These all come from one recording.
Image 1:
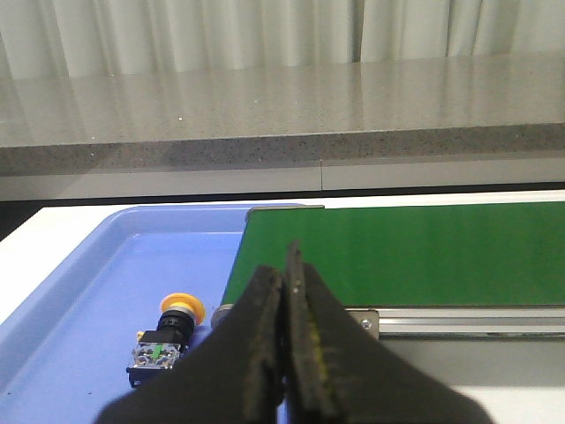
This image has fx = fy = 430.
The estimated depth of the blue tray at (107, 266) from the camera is 48.7 cm.
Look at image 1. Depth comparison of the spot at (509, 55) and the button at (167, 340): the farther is the spot at (509, 55).
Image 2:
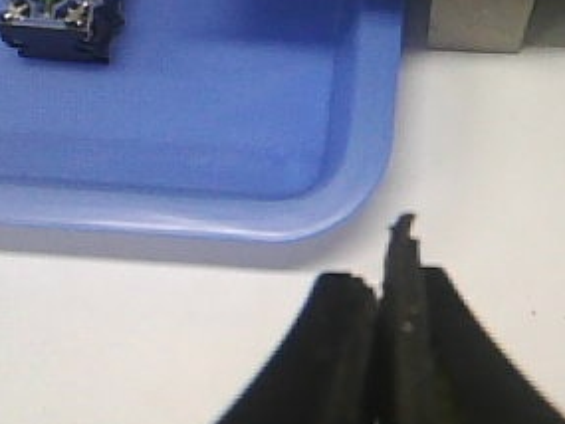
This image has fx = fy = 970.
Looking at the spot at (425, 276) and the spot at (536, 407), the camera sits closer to the spot at (536, 407).
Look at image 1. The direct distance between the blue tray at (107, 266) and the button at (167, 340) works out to 18.6 cm.
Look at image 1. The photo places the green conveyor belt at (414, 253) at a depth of 35.3 cm.
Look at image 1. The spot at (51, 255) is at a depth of 52.0 cm.
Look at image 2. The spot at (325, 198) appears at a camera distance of 30.4 cm.
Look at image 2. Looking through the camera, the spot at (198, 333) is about 32.3 cm away.
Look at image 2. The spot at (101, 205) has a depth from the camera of 31.2 cm.
